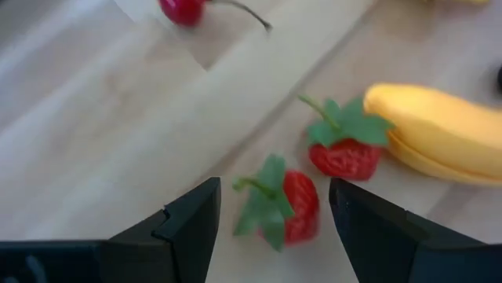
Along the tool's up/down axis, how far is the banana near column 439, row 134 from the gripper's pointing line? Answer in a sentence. The vertical component of the banana near column 439, row 134's offset from the gripper axis, in the wrist image, is 0.9 inches up.
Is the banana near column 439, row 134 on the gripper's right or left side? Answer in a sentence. Relative to my fingers, the banana near column 439, row 134 is on my right.
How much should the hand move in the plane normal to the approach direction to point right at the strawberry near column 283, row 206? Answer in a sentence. The planar move that aligns the end effector with the strawberry near column 283, row 206 is 0.1 inches right and 0.1 inches down.
